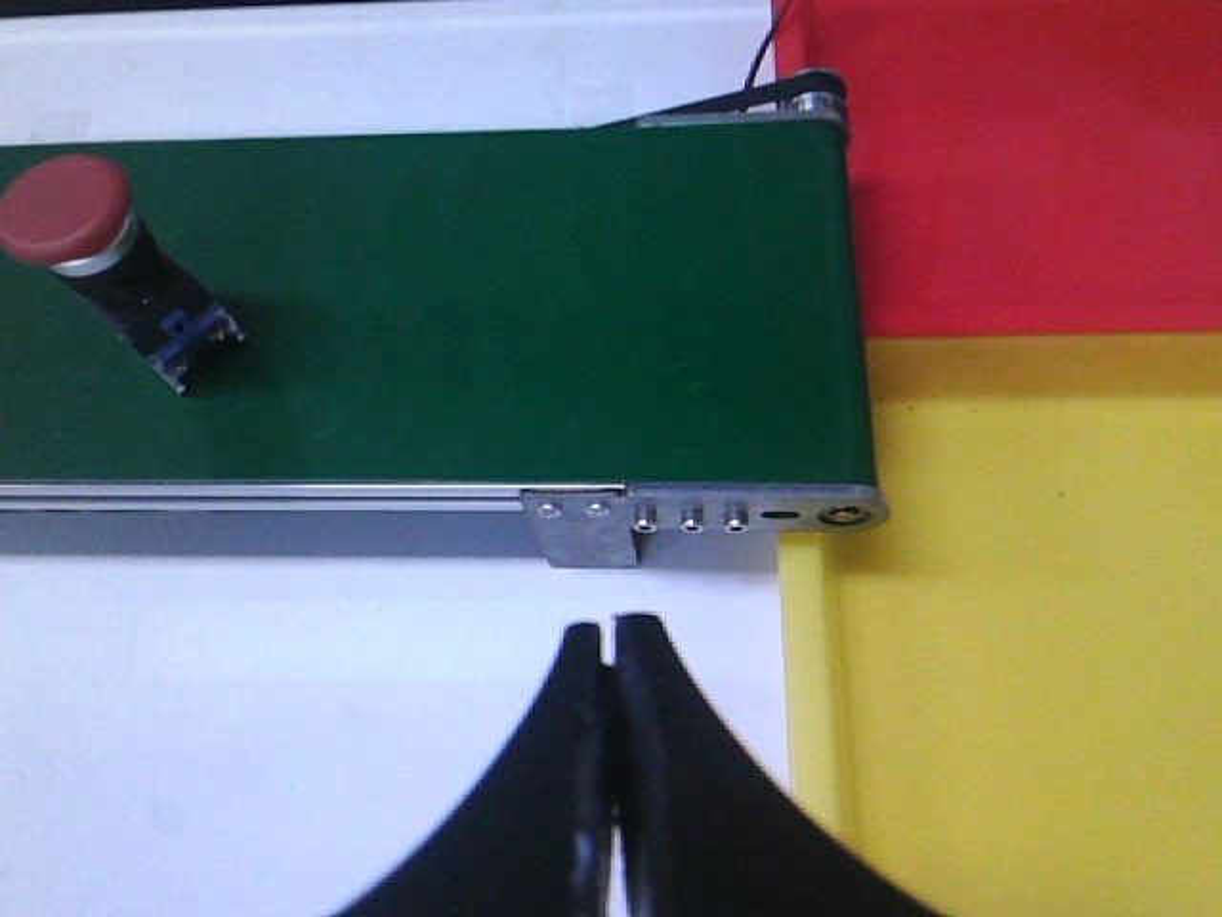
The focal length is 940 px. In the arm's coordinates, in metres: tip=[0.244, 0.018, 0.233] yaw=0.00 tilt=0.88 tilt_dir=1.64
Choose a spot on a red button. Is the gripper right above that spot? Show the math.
Red button: pixel (65, 209)
Going straight down, the gripper lands at: (693, 871)
Error right in the picture ≈ -0.157 m
Error up in the picture ≈ 0.157 m
Picture right, in the arm's axes = (cos(yaw), sin(yaw)) = (cos(0.00), sin(0.00)) = (1.000, 0.000)
Picture up, in the arm's axes = (-sin(yaw), cos(yaw)) = (0.000, 1.000)
Move = error right × picture right + error up × picture up = -0.157 × (1.000, 0.000) + 0.157 × (0.000, 1.000) = (-0.157, 0.157) m
New position = tip + move = (0.244, 0.018) + (-0.157, 0.157) = (0.087, 0.175) m
Length of the move = √((-0.157)² + 0.157²) = 0.222 m
Lined up (within 0.02 m)? 0.222 ≥ 0.02, so no
